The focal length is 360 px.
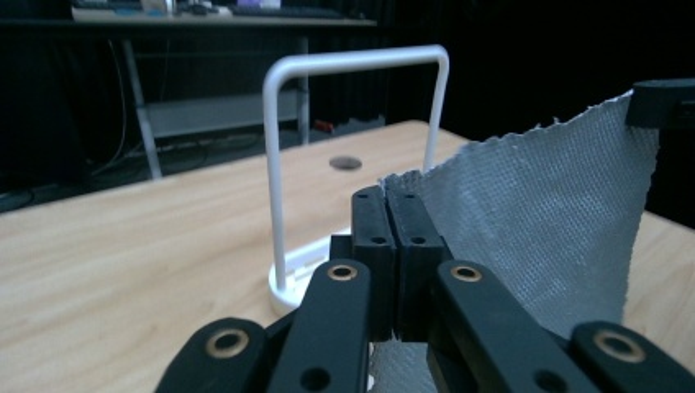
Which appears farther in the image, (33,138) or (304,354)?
(33,138)

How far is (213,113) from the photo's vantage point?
1.60 meters

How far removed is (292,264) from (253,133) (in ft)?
6.42

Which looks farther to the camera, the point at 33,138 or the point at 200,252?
the point at 33,138

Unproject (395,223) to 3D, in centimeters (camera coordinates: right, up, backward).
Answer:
(1.2, -0.7, -8.7)

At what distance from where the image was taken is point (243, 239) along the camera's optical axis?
0.36 metres

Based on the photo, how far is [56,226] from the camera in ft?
1.19

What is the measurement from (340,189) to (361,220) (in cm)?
37.6

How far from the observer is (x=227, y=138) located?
2087mm

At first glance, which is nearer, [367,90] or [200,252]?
[200,252]

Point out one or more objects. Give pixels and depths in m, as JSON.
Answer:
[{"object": "cloth", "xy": [541, 228], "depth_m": 0.191}, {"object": "rack", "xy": [353, 148], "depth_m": 0.584}]

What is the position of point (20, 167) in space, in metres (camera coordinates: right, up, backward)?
(-1.273, 0.113, -1.373)

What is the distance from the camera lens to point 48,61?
44.26 inches

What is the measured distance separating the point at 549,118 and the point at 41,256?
1301 millimetres

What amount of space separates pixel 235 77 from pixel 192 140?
0.42 metres

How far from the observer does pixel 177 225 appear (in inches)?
14.88

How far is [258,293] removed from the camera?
30.3 cm

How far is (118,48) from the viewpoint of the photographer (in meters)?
1.54
